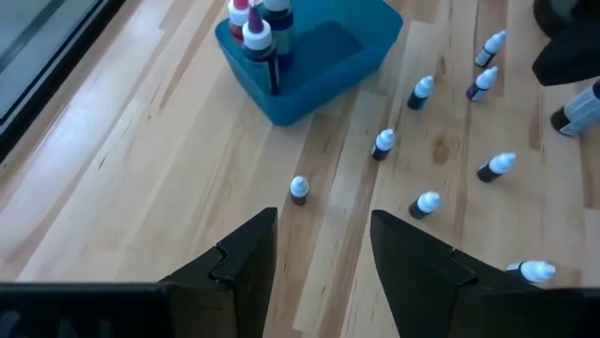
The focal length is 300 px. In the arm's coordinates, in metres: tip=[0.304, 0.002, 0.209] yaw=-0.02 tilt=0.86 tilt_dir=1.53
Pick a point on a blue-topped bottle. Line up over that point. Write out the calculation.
Blue-topped bottle: at (284, 33)
Spot straight below the gripper: (307, 295)
Offset right in the image ≈ -0.028 m
Offset up in the image ≈ 0.263 m
Image right, in the arm's axes = (cos(yaw), sin(yaw)) = (cos(-0.02), sin(-0.02)) = (1.000, -0.020)
Image up, in the arm's axes = (-sin(yaw), cos(yaw)) = (0.020, 1.000)
Move = offset right · image right + offset up · image up = -0.028 · (1.000, -0.020) + 0.263 · (0.020, 1.000) = (-0.023, 0.264) m
New position = tip + move = (0.304, 0.002) + (-0.023, 0.264) = (0.281, 0.266) m
Distance to move = √((-0.023)² + 0.264²) = 0.265 m
Lined up to begin with (within 0.02 m)? 0.265 ≥ 0.02, so no
